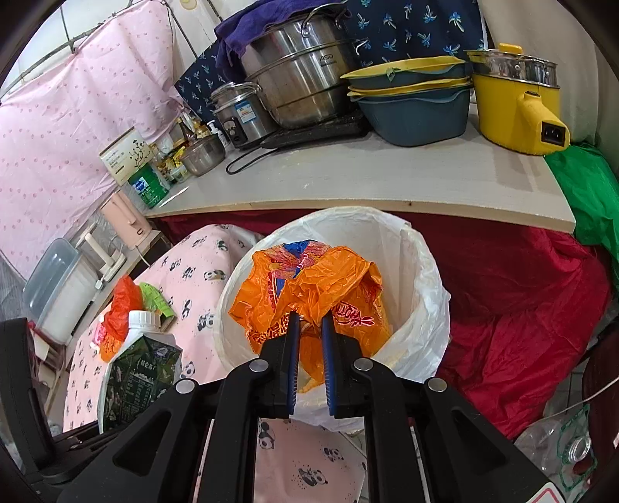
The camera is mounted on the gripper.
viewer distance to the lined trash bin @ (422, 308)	16.8 cm
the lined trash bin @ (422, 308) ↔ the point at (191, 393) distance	16.4 cm
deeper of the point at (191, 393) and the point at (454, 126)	the point at (454, 126)
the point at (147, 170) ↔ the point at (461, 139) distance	110.4 cm
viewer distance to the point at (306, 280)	12.3 cm
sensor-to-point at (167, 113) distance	96.6 cm
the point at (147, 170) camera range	81.2 cm
